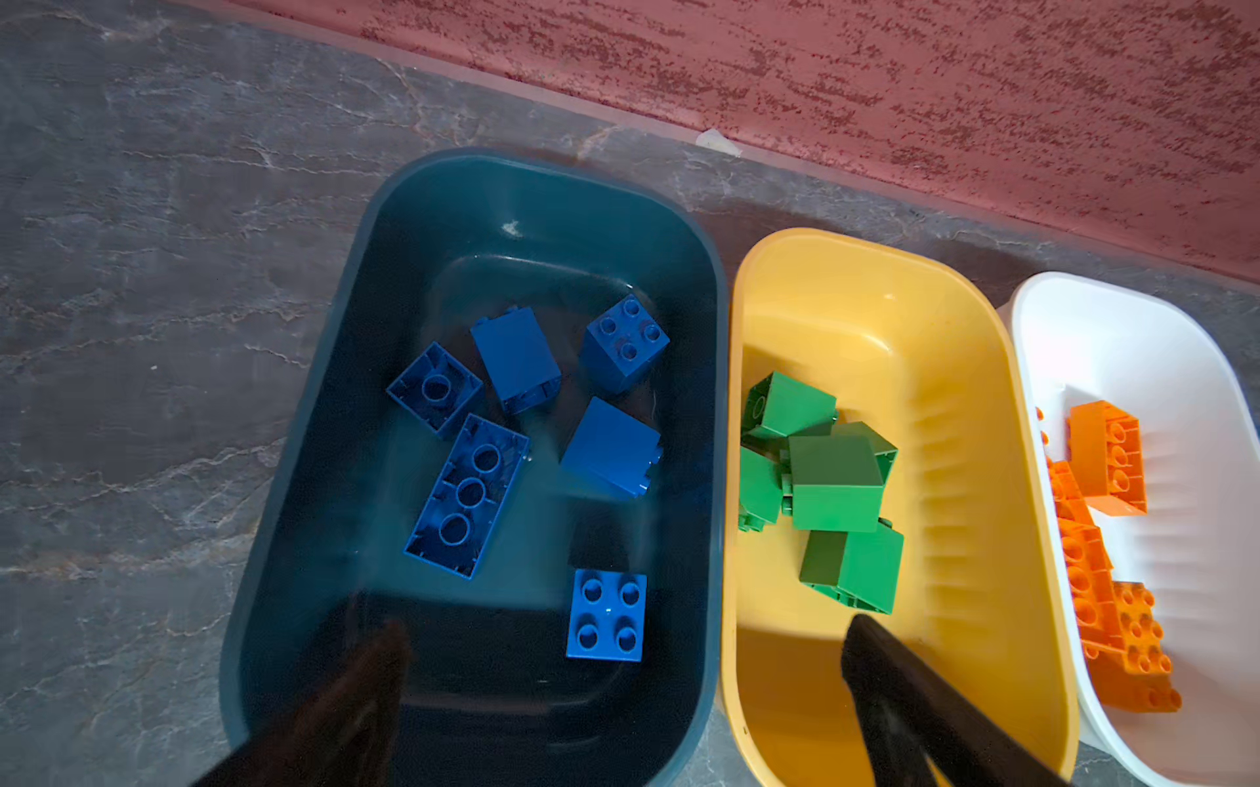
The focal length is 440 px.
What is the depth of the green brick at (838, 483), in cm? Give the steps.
Physical size ≈ 4.0 cm
Edge pixels: (791, 483), (882, 483)
Size in pixels = 882 − 791 = 91 px
Distance = focal length × physical size ÷ size in pixels = 440 × 4.0 ÷ 91 = 19.3 cm
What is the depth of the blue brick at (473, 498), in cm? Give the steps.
Physical size ≈ 3.3 cm
Edge pixels: (435, 481), (501, 510)
Size in pixels = √((501 − 435)² + (510 − 481)²) = 72 px
Distance = focal length × physical size ÷ size in pixels = 440 × 3.3 ÷ 72 = 20.2 cm
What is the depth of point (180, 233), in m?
0.235
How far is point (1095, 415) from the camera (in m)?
0.299
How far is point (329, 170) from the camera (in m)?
0.263
